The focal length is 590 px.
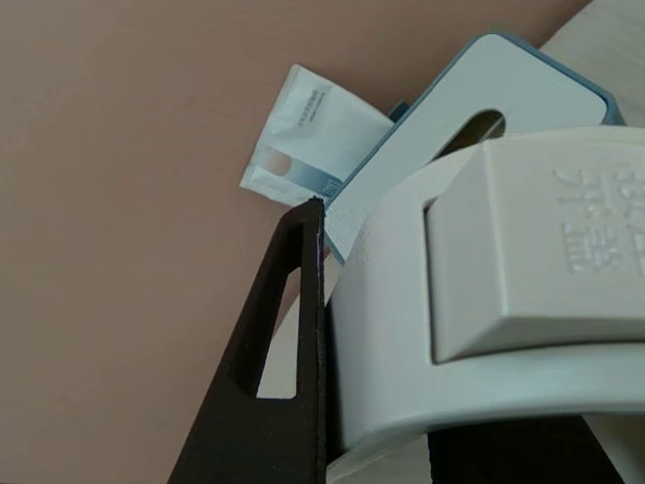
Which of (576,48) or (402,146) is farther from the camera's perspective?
(576,48)

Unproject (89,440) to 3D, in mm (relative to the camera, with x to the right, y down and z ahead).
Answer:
(-235, 201, 588)

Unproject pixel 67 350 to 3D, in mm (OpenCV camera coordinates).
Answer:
(-212, 91, 487)

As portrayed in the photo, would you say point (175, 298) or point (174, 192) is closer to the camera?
point (174, 192)

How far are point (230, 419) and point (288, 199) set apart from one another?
0.376 metres

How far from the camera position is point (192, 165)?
0.411m

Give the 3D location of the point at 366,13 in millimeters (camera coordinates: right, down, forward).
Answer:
(30, -149, 386)

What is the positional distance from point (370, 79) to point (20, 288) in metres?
0.295

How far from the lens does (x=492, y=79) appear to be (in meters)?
0.341

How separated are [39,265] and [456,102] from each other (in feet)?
1.005

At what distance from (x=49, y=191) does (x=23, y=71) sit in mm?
84

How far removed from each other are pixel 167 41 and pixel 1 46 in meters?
0.088

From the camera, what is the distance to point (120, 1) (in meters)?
0.318

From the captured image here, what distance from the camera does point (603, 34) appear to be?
16.91 inches

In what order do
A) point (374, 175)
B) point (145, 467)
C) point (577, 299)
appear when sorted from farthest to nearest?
point (145, 467)
point (374, 175)
point (577, 299)

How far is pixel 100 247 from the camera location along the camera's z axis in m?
0.427

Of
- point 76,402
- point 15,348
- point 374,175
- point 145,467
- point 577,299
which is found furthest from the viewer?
point 145,467

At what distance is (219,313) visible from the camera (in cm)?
53.4

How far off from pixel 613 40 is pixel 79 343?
477mm

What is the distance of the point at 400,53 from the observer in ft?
1.374

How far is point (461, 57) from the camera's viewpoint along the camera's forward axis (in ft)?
1.188

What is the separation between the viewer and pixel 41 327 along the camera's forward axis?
455 millimetres

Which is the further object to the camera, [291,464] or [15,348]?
[15,348]
